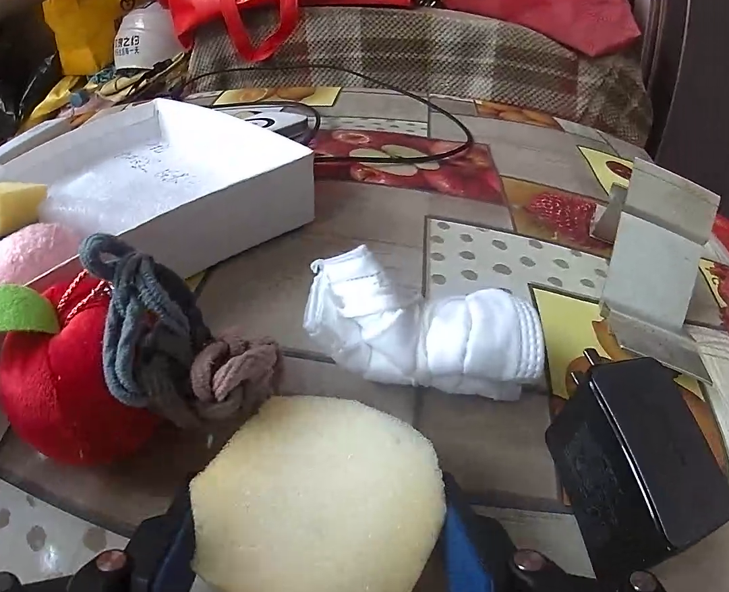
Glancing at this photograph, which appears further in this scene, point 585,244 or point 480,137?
point 480,137

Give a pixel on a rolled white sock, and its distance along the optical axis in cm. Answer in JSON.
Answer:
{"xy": [433, 340], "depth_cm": 13.2}

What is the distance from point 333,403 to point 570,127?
47.6cm

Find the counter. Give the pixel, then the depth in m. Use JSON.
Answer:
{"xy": [494, 279], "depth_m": 0.208}

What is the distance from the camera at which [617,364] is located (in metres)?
0.119

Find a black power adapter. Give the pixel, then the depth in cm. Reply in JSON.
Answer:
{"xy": [643, 454], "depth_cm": 9.3}

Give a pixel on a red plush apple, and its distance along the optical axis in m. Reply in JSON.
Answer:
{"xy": [69, 380], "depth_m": 0.092}

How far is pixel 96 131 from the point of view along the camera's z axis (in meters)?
0.303

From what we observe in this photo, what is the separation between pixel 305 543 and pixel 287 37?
62.5cm

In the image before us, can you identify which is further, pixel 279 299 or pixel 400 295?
pixel 279 299

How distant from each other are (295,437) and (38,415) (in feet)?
0.251

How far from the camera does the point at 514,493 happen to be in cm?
12.0

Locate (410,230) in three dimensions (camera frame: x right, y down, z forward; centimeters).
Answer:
(2.6, -3.8, 23.6)

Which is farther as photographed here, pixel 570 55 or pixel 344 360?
pixel 570 55

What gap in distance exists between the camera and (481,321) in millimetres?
133

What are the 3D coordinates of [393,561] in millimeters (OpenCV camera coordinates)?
(8, 60, 81)

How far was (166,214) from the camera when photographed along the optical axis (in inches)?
6.27

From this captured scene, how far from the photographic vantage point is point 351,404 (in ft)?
0.382

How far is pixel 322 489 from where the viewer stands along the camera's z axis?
93mm

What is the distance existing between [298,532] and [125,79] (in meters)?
0.897

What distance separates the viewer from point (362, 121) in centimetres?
39.5
